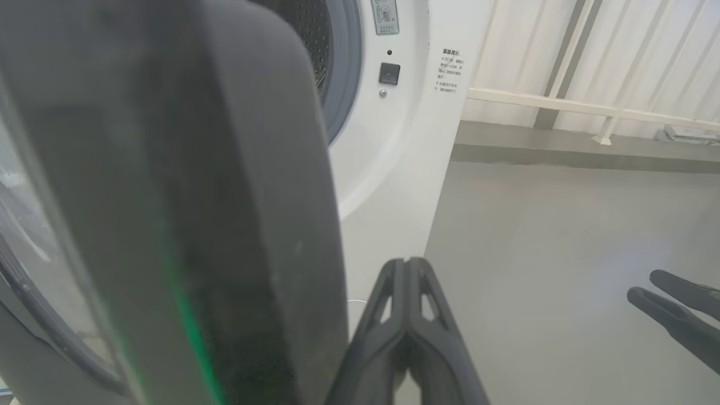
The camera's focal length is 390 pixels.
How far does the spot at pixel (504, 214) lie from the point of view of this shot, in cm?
108.3
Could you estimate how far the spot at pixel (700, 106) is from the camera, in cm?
148.0
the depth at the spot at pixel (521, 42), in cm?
129.6
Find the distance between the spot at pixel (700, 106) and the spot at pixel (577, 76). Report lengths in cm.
67.7
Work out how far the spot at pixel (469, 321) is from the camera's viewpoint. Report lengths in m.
0.752
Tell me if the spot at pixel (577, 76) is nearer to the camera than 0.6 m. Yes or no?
no
